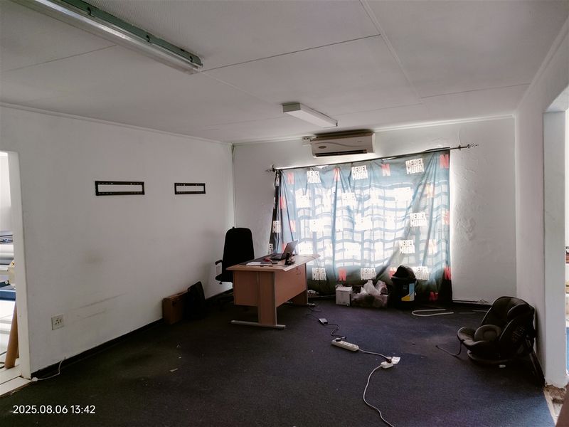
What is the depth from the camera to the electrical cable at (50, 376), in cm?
417.9
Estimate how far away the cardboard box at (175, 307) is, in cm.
569.0
